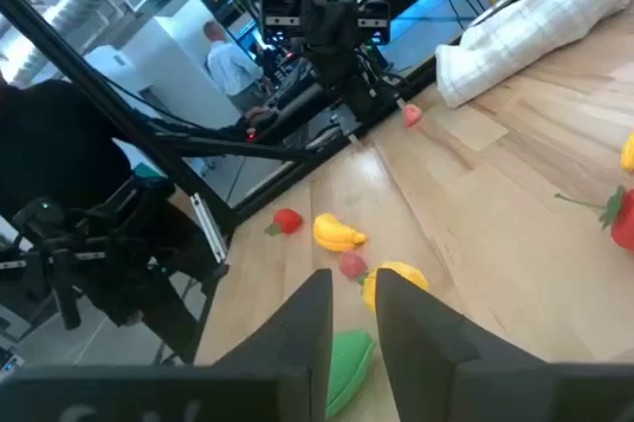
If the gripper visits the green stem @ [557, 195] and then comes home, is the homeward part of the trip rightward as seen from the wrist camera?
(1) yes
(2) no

2

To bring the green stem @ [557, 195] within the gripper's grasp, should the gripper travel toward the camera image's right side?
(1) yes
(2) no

1

